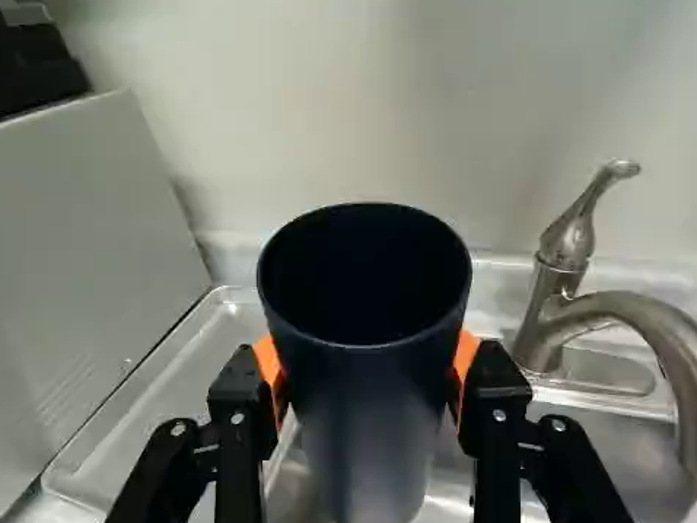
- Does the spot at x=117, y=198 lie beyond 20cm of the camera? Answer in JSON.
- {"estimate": true}
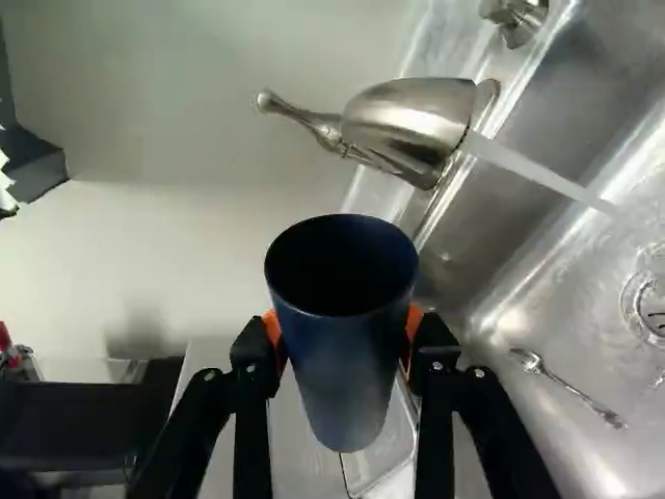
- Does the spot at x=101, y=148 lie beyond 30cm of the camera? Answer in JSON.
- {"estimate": true}
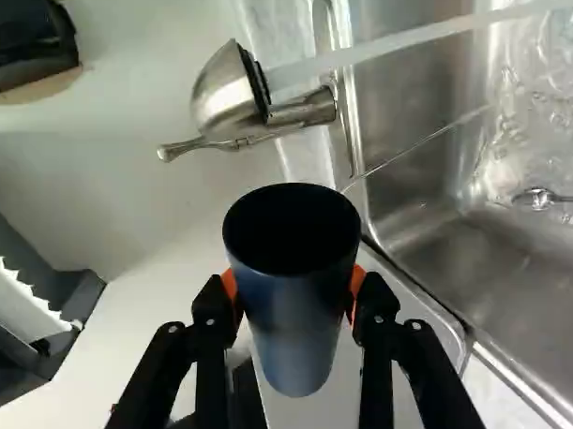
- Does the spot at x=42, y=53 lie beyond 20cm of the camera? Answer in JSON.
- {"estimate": true}
